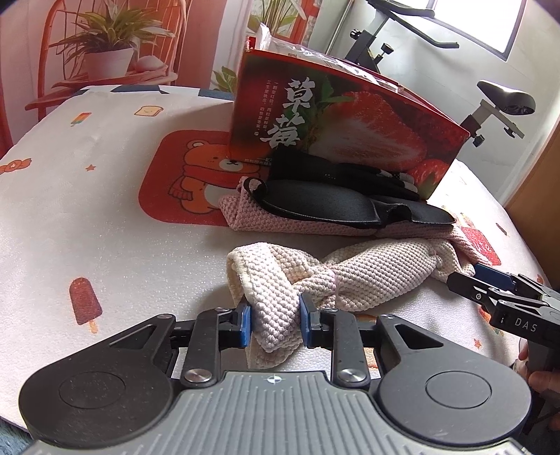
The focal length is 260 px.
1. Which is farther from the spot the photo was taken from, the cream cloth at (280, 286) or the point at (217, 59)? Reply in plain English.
Checking the cream cloth at (280, 286) against the point at (217, 59), the farther from the camera turns out to be the point at (217, 59).
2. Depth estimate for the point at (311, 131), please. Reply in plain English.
From where the picture was taken, the point at (311, 131) is about 10.5 in away.
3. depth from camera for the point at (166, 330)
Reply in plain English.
From where the picture was taken, the point at (166, 330) is about 3.2 in away.
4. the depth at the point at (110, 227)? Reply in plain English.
In this image, the depth of the point at (110, 227) is roughly 7.3 in.
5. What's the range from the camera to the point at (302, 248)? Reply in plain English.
Along the camera's viewing axis, the point at (302, 248) is 8.7 in out.
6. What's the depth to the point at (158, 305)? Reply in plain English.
The point at (158, 305) has a depth from the camera of 6.2 in.
